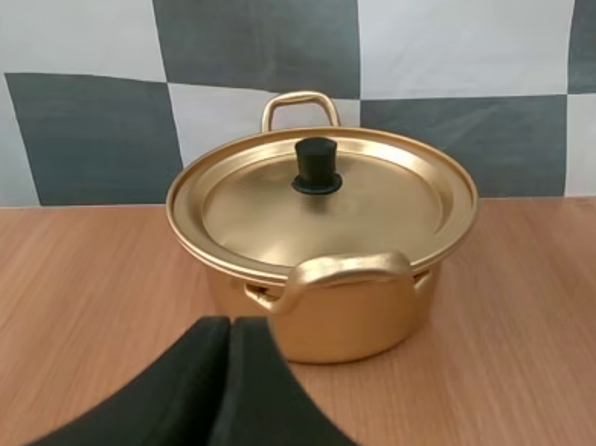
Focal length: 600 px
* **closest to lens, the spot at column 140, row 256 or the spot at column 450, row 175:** the spot at column 450, row 175
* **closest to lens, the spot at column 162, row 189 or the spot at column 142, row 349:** the spot at column 142, row 349
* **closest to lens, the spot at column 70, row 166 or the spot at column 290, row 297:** the spot at column 290, row 297
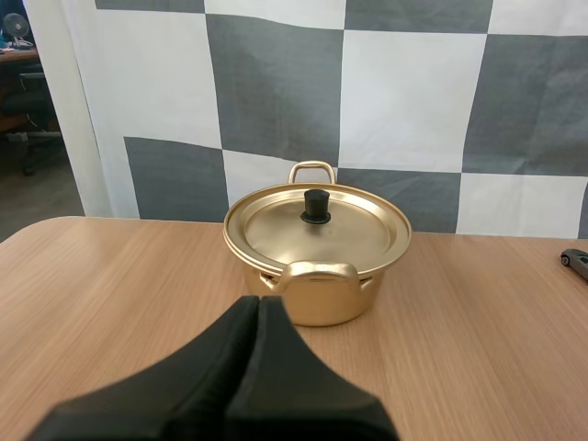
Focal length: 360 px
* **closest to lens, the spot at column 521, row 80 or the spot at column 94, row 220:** the spot at column 521, row 80
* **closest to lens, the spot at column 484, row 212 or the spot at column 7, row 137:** the spot at column 484, row 212
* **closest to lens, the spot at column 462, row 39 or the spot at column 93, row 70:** the spot at column 462, row 39
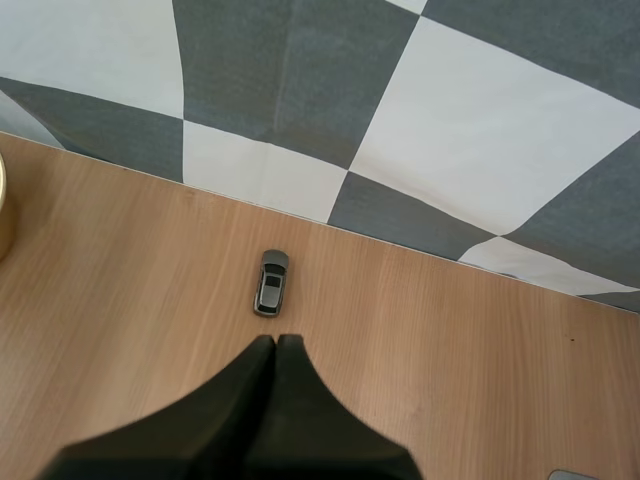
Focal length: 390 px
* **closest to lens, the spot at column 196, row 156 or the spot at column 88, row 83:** the spot at column 88, row 83
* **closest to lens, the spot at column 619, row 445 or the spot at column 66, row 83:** the spot at column 66, row 83
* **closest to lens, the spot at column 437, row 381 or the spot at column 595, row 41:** the spot at column 595, row 41
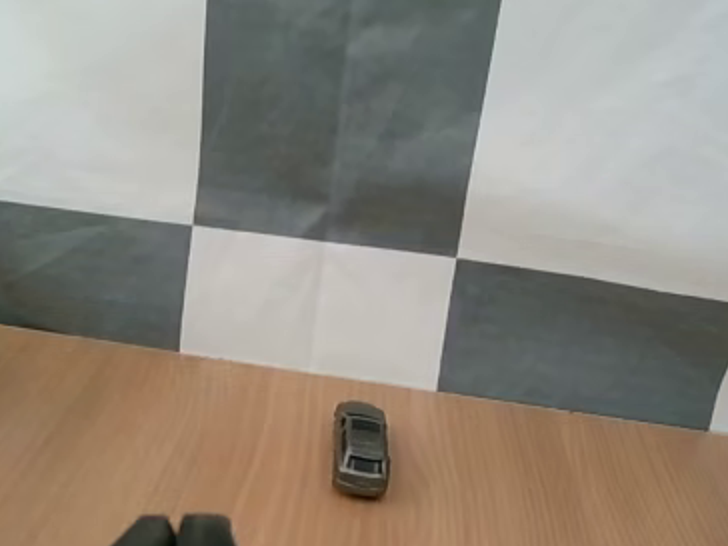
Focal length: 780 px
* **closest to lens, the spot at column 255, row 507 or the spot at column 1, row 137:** the spot at column 255, row 507
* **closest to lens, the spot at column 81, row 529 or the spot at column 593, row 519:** the spot at column 81, row 529
